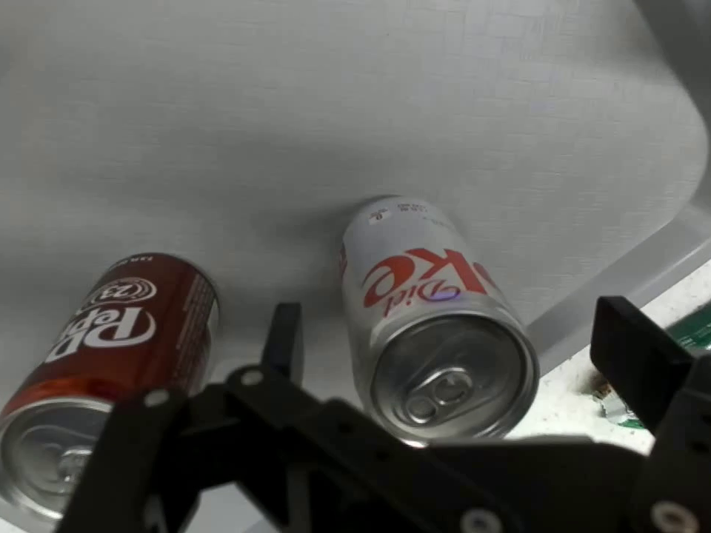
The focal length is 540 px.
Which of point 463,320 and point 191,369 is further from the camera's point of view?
point 191,369

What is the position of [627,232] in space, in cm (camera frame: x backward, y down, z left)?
(-26.4, -1.7, -13.2)

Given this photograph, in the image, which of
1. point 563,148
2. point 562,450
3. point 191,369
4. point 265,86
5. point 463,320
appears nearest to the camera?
point 562,450

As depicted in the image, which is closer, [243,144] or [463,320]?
[463,320]

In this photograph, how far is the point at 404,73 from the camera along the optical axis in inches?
8.82

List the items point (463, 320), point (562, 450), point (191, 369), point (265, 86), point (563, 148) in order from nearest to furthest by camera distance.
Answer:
1. point (562, 450)
2. point (463, 320)
3. point (191, 369)
4. point (265, 86)
5. point (563, 148)

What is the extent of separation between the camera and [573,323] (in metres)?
0.273

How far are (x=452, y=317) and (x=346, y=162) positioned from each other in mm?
106

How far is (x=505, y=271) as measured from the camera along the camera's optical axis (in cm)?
26.8

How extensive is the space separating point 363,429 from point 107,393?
0.104 metres

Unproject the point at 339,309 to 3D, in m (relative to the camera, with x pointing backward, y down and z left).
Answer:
(-0.269, 0.021, 0.008)

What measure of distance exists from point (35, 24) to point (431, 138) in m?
0.163

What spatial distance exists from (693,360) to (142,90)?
21.0 centimetres

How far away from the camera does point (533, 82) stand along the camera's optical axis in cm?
23.0

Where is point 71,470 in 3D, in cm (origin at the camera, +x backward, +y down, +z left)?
(-16.5, 6.3, 8.7)

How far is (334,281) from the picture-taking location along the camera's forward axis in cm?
26.3

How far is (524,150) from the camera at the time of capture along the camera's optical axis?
24.3cm

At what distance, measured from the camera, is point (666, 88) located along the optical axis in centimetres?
23.6

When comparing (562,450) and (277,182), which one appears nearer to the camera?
(562,450)

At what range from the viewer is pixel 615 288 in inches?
10.51

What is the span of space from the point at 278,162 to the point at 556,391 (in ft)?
0.655

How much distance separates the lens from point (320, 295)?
265 millimetres

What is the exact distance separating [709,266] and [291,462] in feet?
0.882
